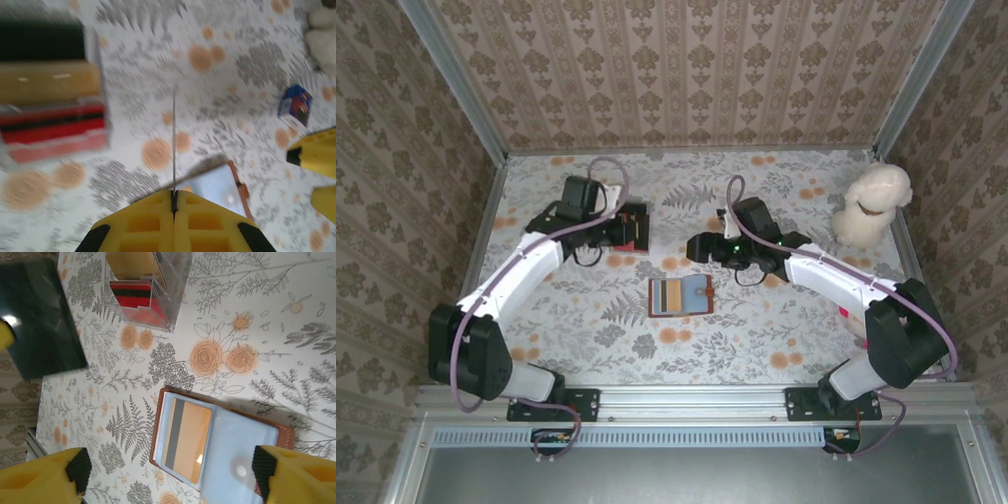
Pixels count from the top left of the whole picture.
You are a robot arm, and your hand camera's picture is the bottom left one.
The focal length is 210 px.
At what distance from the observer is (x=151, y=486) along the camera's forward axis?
28.0cm

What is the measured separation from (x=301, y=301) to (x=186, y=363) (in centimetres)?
13.0

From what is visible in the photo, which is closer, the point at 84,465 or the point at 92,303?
the point at 84,465

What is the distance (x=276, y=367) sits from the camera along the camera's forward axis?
0.186 m

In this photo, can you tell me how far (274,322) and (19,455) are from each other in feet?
2.530

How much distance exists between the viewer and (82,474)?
0.086m

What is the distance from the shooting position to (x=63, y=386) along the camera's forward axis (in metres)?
0.479

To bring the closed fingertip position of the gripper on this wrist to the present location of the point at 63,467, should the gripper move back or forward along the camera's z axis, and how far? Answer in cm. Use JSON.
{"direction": "back", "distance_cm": 2.1}

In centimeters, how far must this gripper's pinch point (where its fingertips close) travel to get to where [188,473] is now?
15.4

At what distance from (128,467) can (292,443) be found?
236 millimetres

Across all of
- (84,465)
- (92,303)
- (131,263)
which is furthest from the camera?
(92,303)

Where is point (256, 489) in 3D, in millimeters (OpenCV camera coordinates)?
(71, 91, 165)

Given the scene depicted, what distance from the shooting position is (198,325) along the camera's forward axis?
24.3 centimetres

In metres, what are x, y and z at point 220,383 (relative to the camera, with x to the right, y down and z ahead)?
(0.055, 0.006, 0.221)

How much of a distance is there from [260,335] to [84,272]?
1.332 feet

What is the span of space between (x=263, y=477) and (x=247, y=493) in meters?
0.105

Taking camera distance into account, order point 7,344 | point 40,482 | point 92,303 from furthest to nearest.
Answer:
point 92,303, point 7,344, point 40,482

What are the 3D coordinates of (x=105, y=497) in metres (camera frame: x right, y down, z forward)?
(-0.110, 0.205, 0.349)

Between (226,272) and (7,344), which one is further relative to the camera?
(226,272)

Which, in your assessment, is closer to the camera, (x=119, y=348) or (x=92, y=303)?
(x=119, y=348)

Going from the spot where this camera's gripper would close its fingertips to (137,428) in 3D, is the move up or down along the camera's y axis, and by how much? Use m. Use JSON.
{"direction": "down", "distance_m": 0.040}

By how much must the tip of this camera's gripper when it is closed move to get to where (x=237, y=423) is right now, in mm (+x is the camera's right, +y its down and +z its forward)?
(60, 5, 91)

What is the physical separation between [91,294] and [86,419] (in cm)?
25.3

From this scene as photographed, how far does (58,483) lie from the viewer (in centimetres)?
6.8

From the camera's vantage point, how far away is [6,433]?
592 mm

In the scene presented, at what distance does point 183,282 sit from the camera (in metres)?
0.257

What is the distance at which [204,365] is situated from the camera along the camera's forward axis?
0.235 m
